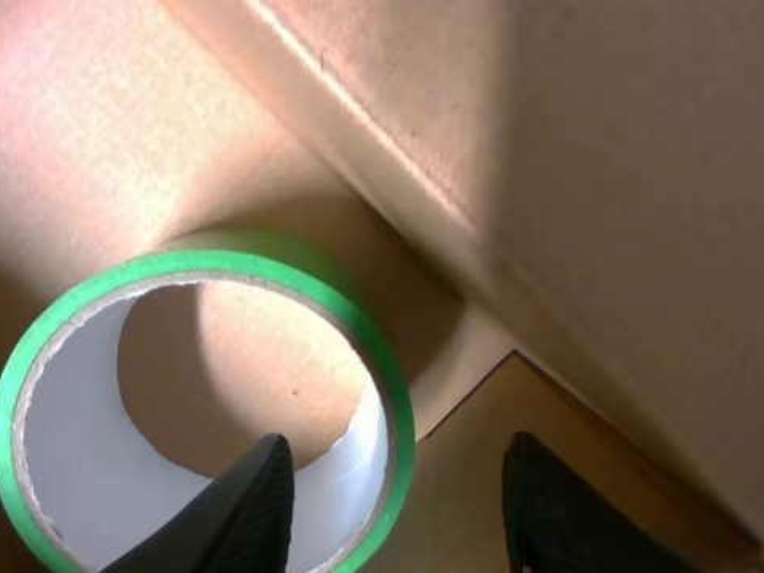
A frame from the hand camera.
gripper approach distance the green tape roll:
2 centimeters
jaw alignment to the green tape roll:
left: 2 centimeters, up: 3 centimeters
